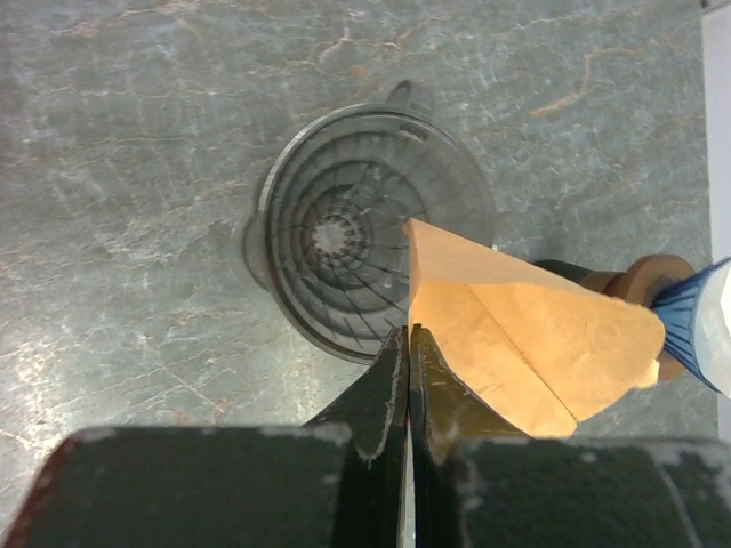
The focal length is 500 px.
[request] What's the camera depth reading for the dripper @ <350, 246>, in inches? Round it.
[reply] 10in.
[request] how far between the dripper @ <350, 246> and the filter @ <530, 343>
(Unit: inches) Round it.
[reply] 5in.
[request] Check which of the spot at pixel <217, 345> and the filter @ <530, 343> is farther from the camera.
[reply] The spot at pixel <217, 345>.
